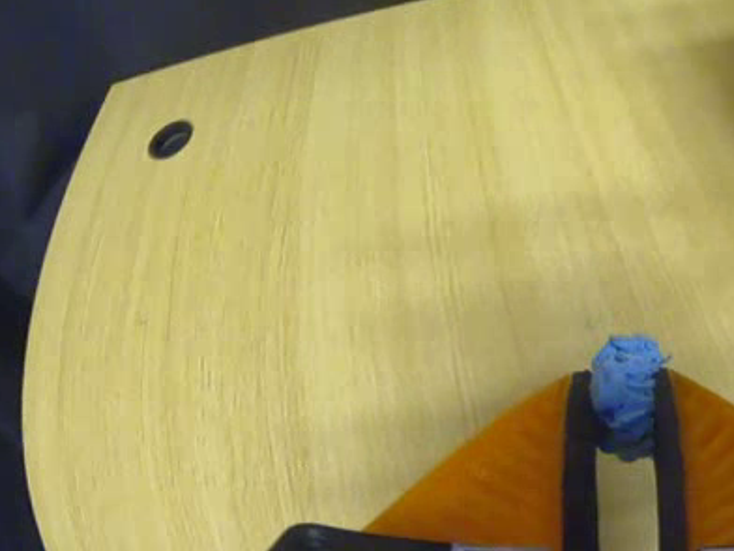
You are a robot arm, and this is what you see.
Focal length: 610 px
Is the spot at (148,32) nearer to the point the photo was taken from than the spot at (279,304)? nope
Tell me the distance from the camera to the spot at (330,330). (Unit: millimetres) 322 millimeters
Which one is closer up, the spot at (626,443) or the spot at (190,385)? the spot at (626,443)
